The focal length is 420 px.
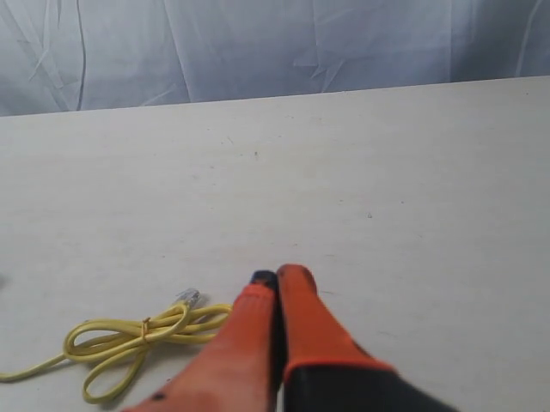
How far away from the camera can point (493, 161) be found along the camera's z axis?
1.528 feet

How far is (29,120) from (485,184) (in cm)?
68.1

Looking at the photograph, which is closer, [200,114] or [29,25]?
[200,114]

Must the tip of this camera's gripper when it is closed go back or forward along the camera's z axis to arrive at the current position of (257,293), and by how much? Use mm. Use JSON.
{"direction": "back", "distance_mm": 20}

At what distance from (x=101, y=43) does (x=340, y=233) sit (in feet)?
2.016

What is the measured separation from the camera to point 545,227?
37.5 cm

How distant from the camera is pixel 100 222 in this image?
44.4 centimetres

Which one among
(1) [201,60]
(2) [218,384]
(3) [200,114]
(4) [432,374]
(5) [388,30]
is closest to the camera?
(2) [218,384]

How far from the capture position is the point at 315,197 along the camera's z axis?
0.444 m

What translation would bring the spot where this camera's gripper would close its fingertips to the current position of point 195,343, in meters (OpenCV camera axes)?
(-0.058, 0.078, 0.184)

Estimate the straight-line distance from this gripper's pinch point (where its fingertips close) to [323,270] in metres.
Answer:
0.243

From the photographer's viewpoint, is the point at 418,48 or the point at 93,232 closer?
the point at 93,232

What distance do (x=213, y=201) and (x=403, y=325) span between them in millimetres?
235

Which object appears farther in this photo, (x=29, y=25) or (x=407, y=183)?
(x=29, y=25)

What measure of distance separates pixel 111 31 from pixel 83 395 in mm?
655

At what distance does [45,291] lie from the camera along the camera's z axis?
367 mm

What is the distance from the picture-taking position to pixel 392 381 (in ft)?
0.215

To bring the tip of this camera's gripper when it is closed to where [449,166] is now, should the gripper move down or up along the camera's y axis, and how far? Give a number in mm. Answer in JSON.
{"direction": "up", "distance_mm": 57}

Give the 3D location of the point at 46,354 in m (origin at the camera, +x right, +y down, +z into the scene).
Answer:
(-0.167, 0.123, 0.314)

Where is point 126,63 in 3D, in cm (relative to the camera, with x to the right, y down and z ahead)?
(-27.4, -23.1, 79.4)

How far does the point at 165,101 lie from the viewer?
83.4 cm

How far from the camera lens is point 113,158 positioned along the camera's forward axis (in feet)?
1.847

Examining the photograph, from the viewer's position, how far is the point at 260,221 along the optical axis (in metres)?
0.420

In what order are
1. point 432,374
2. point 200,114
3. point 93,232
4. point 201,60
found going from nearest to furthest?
point 432,374
point 93,232
point 200,114
point 201,60

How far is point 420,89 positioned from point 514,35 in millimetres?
204

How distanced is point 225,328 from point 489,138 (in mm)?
506

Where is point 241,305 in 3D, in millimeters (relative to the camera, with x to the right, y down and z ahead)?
(-7, 27, 95)
